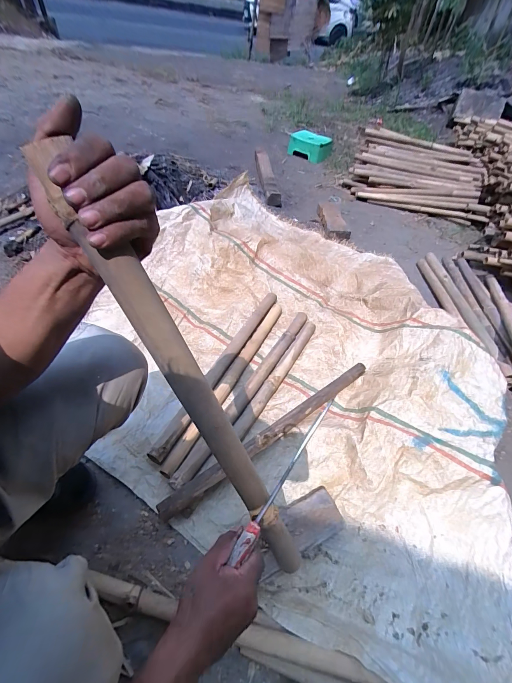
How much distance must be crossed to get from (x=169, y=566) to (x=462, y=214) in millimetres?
1880

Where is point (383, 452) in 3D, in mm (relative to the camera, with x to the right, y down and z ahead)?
(284, 247, 669)

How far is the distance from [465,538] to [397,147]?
1.902 meters

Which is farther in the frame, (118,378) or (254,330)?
(254,330)

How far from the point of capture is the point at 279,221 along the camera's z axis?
1418 millimetres

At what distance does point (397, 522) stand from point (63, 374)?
0.701 m

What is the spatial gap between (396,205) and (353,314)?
935 millimetres

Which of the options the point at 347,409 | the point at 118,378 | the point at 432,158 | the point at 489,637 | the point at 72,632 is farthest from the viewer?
the point at 432,158

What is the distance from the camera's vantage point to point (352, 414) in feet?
2.550

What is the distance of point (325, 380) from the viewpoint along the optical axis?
34.48 inches

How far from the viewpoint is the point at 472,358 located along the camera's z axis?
781 mm

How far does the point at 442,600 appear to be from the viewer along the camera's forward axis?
554 millimetres

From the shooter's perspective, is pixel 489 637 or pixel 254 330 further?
pixel 254 330

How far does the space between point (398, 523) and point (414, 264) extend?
1.061 meters

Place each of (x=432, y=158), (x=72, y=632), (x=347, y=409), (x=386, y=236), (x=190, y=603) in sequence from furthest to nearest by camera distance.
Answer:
(x=432, y=158) → (x=386, y=236) → (x=347, y=409) → (x=190, y=603) → (x=72, y=632)

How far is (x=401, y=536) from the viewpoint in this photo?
2.041ft

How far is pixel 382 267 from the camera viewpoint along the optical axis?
3.933 feet

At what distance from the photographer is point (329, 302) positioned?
1074 millimetres

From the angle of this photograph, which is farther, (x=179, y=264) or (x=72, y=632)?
(x=179, y=264)

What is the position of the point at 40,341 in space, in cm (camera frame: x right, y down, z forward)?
(-23.1, 0.0, 32.3)

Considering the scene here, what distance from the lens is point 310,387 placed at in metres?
0.854

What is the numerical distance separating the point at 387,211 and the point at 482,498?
1.411 m

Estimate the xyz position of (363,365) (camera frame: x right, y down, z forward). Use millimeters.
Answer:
(310, 70, 868)
